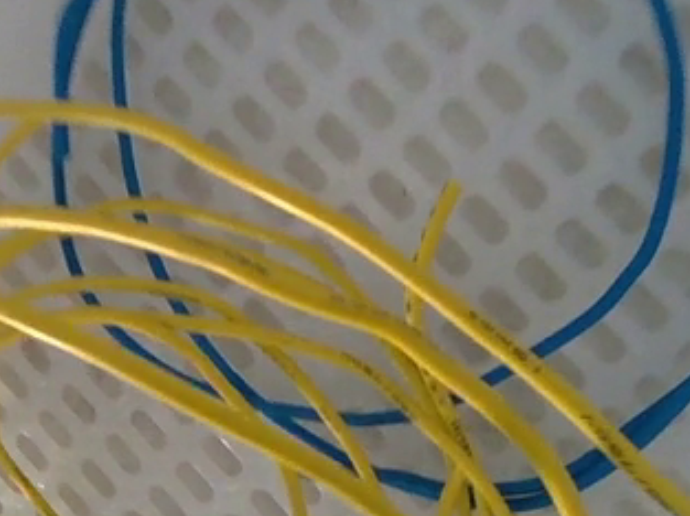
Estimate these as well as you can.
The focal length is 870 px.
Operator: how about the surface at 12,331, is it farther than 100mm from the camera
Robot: Yep
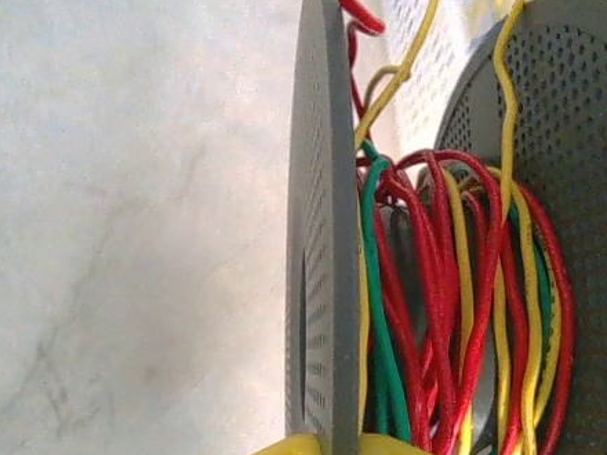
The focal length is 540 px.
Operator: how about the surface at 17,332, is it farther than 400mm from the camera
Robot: Nope
